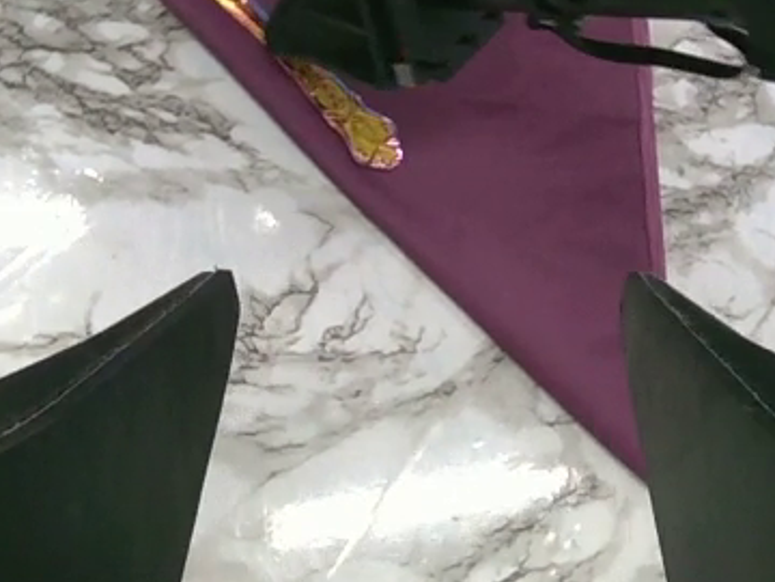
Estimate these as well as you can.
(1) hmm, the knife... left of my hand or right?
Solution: left
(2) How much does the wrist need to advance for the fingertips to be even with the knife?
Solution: around 190 millimetres
